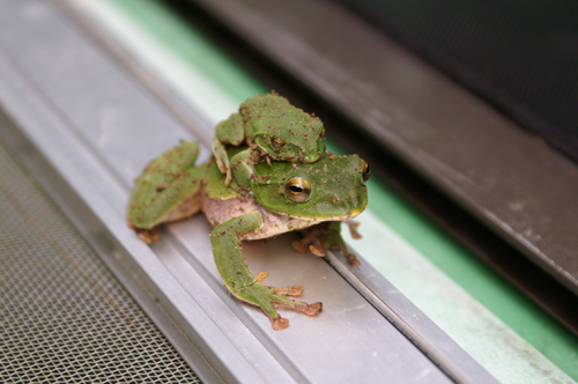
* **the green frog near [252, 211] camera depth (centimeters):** 18.9
